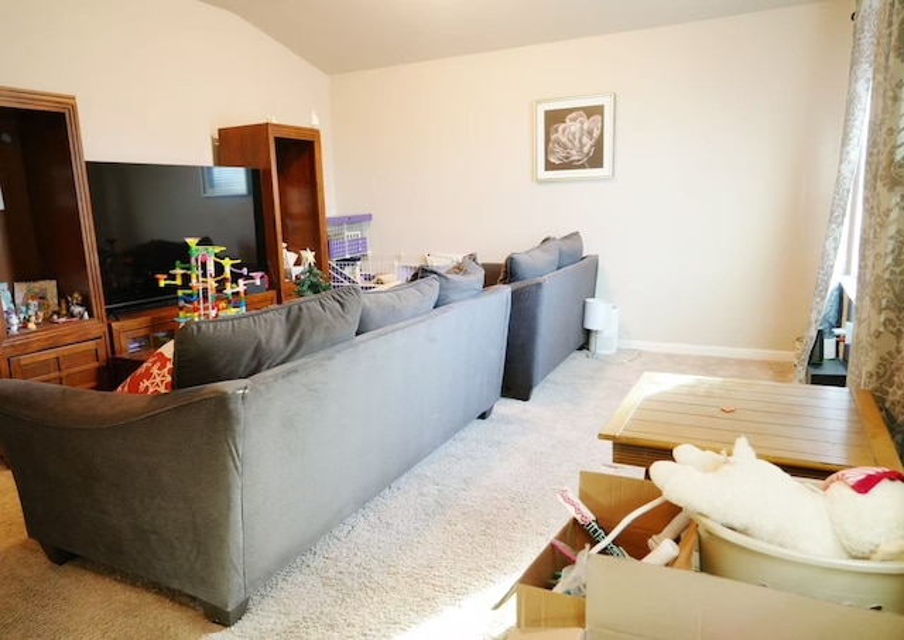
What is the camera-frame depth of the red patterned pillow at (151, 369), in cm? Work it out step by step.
Edge pixels: (119, 393), (174, 340)
True size across the view ≈ 26.2 cm
Size in the image = √((174 − 119)² + (393 − 340)²) = 76 px
Focal length ≈ 600 px
Depth = focal length × true size / size in the image = 600 × 26.2 / 76 = 206.8 cm
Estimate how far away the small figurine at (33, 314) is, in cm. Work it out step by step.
Edge pixels: (34, 299), (33, 329)
True size across the view ≈ 15.9 cm
Size in the image = √((34 − 33)² + (329 − 299)²) = 30 px
Depth = focal length × true size / size in the image = 600 × 15.9 / 30 = 318.0 cm
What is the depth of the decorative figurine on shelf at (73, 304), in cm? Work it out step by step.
Edge pixels: (60, 307), (87, 307)
True size across the view ≈ 15.2 cm
Size in the image = 87 − 60 = 27 px
Depth = focal length × true size / size in the image = 600 × 15.2 / 27 = 337.8 cm
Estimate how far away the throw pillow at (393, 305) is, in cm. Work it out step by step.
Edge pixels: (361, 313), (438, 295)
True size across the view ≈ 32.8 cm
Size in the image = √((438 − 361)² + (313 − 295)²) = 79 px
Depth = focal length × true size / size in the image = 600 × 32.8 / 79 = 249.1 cm
